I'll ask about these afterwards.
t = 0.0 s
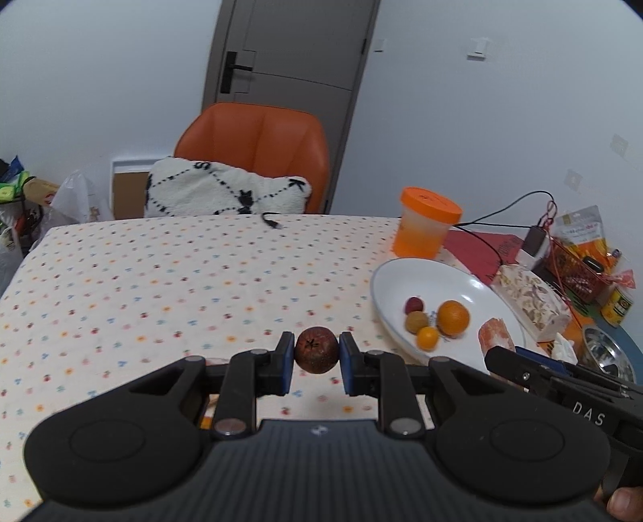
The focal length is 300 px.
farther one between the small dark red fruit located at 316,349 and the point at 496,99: the point at 496,99
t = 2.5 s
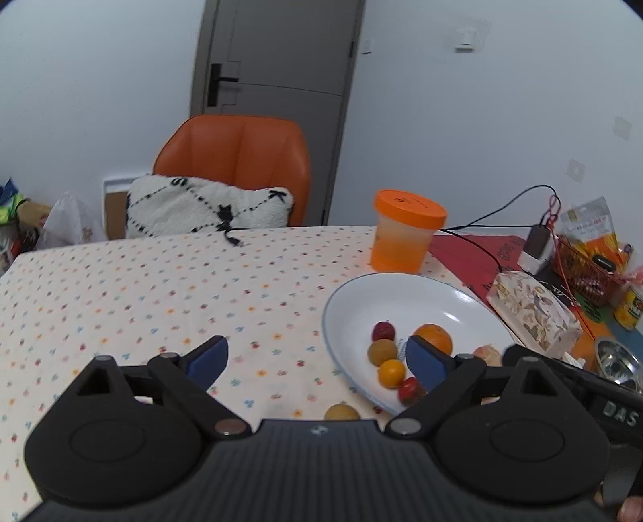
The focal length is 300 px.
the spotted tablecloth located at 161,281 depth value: 32 cm
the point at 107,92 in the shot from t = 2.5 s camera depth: 100 cm
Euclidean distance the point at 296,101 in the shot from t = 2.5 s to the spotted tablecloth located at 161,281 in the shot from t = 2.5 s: 144 cm
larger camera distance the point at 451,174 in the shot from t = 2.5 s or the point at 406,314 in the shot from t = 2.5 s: the point at 451,174 in the shot from t = 2.5 s
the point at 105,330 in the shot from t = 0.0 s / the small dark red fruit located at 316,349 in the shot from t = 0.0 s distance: 22 cm
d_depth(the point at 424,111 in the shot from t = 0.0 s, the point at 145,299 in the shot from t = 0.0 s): 84 cm
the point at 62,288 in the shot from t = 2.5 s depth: 27 cm
